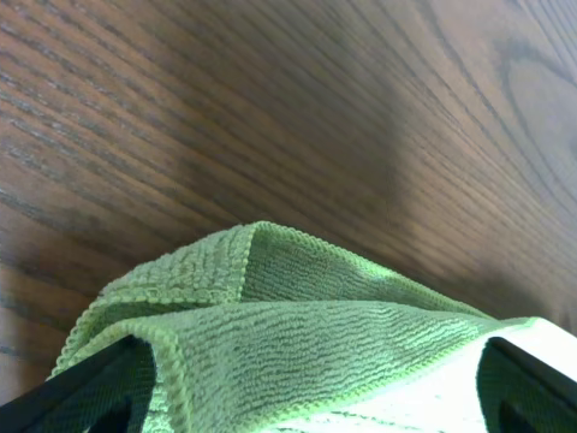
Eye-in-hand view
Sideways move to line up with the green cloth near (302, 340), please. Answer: Left: 2 millimeters.
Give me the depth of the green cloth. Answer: 112 millimeters.
